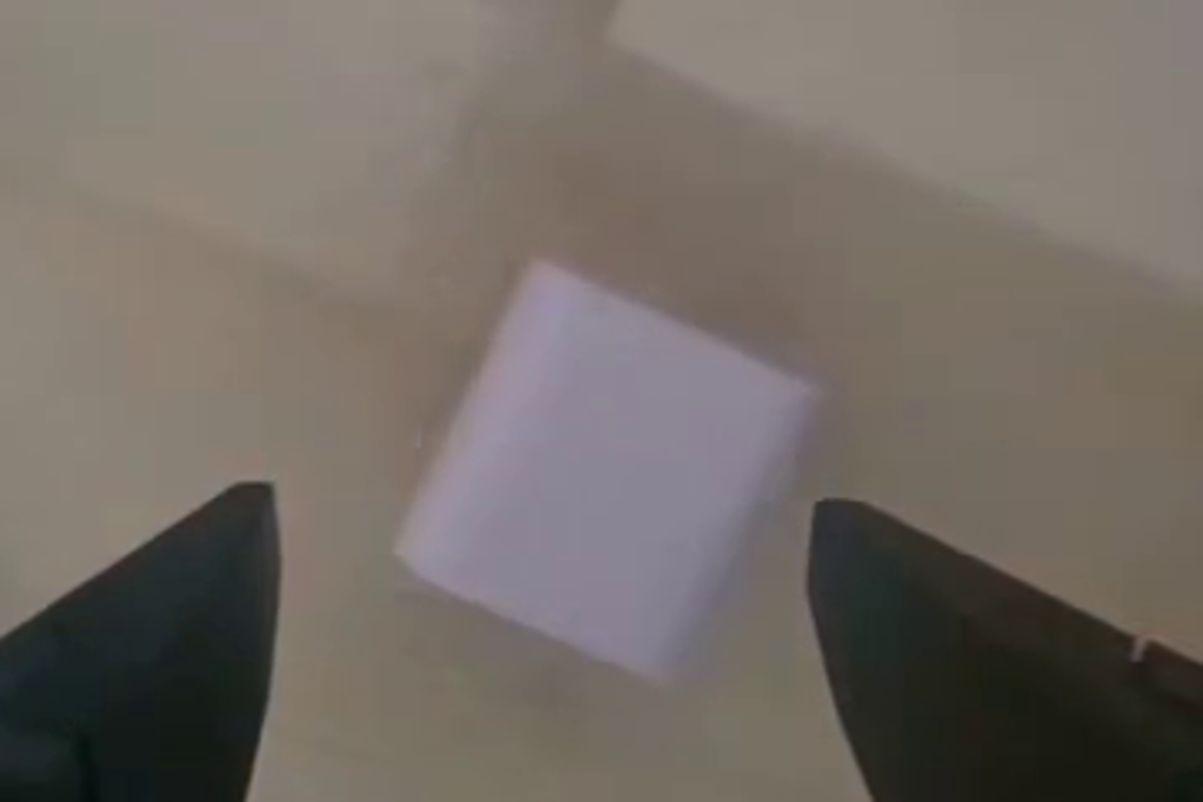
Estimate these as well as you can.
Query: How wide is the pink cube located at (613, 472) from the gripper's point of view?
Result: 3.9 centimeters.
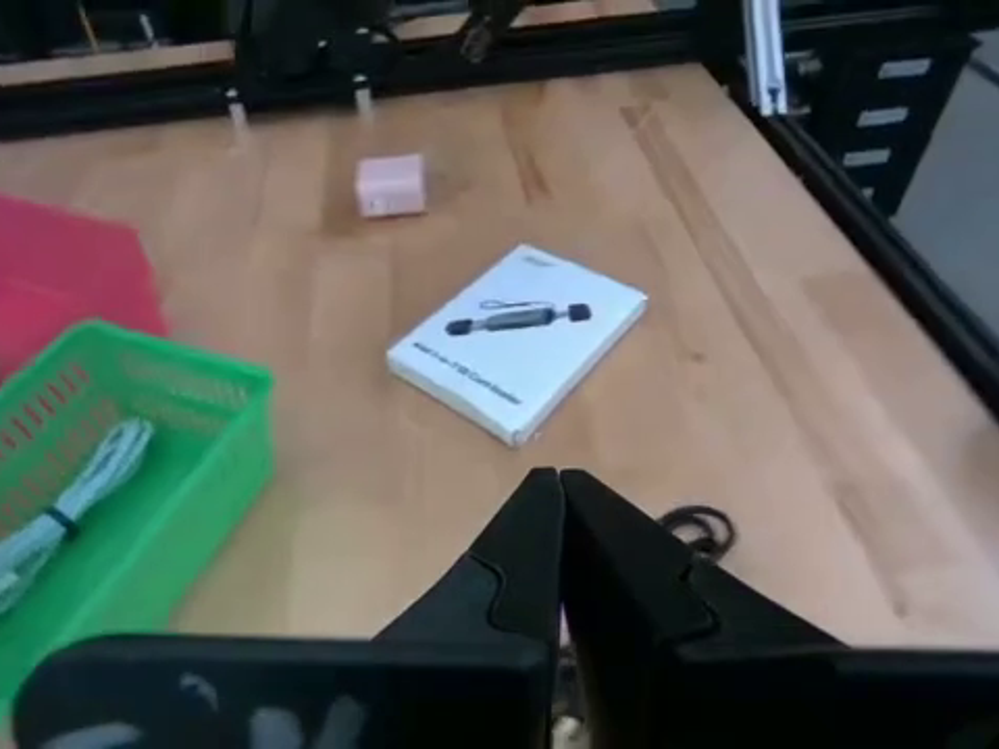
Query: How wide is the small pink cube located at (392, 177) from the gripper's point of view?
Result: 4.4 centimeters.
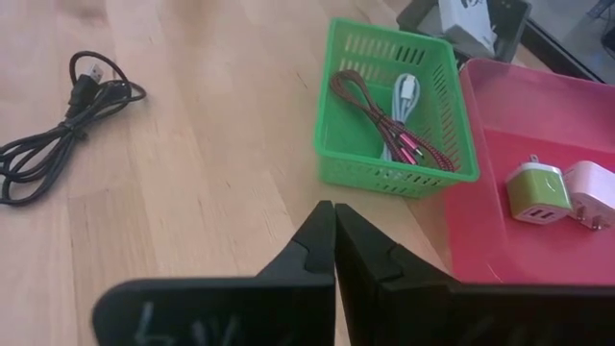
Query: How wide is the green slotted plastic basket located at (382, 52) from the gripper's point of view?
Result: 11.0 centimeters.
